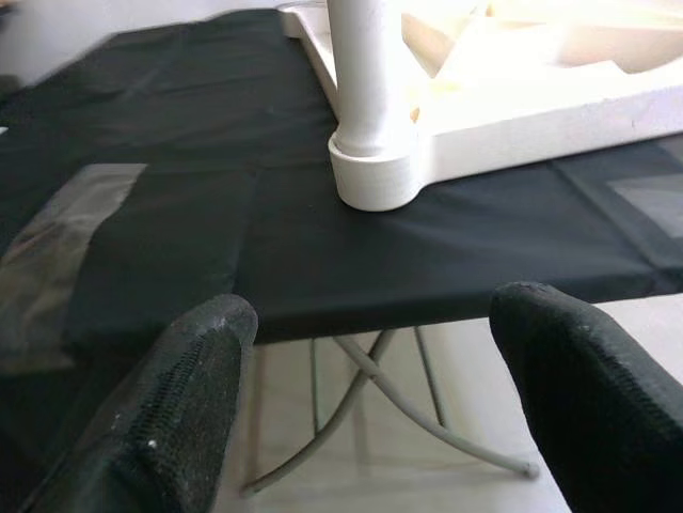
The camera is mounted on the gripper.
The surface at column 418, row 292 appears at a camera distance of 9.2 inches.
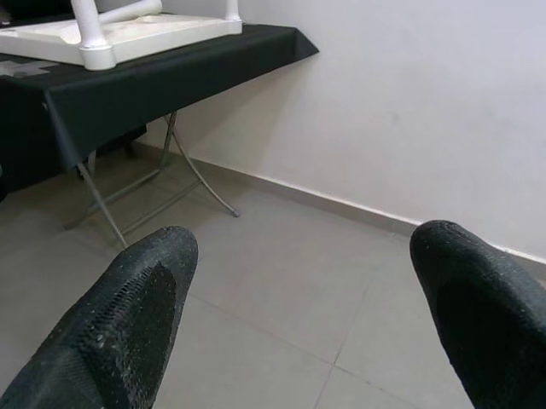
The surface at column 304, row 377 appears at a camera distance of 33.1 inches.
